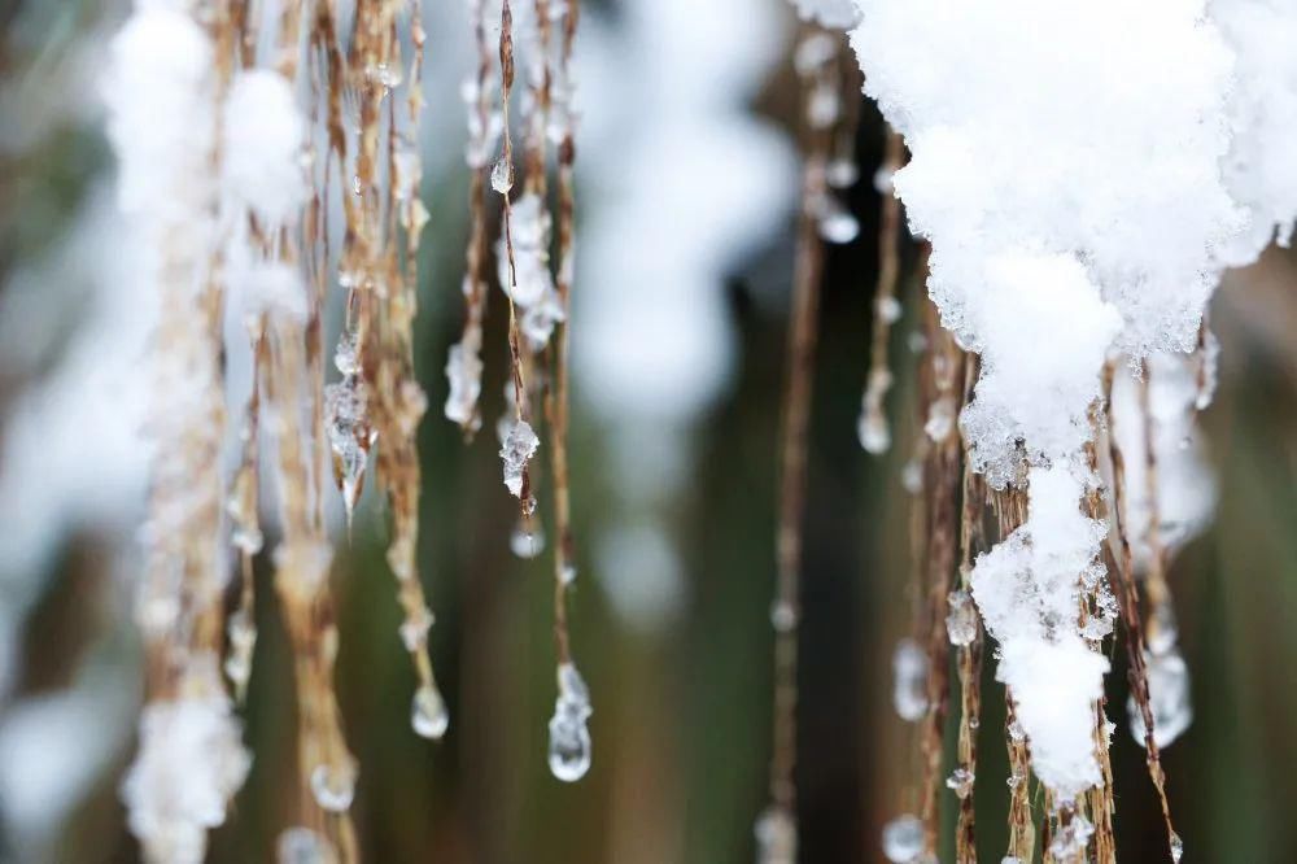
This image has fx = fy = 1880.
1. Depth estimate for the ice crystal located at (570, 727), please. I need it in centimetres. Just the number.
18.3
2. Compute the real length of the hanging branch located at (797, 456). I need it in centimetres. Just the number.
10.0
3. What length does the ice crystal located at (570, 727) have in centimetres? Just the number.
1.1
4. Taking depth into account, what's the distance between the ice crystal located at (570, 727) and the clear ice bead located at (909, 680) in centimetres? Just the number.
5.1
